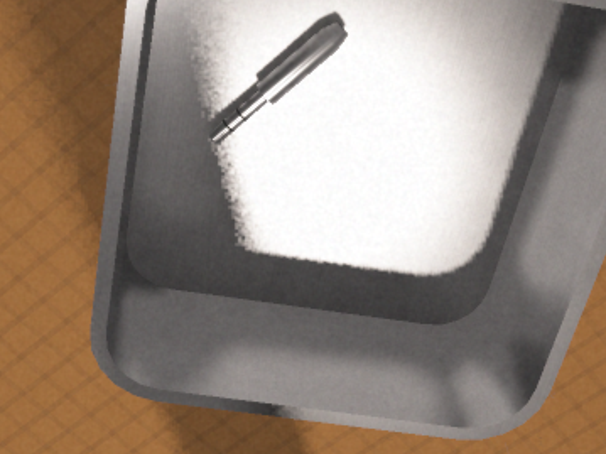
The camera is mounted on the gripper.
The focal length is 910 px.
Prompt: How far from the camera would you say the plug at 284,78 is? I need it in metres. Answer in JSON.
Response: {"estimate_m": 0.37}

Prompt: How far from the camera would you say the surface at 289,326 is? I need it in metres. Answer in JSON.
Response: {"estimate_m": 0.41}

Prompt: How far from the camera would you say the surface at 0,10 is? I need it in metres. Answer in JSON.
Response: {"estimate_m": 0.36}

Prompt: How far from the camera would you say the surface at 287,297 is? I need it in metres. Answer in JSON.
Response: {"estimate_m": 0.43}

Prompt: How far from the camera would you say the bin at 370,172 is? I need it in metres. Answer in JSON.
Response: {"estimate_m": 0.40}

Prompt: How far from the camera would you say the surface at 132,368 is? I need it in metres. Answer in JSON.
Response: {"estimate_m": 0.36}

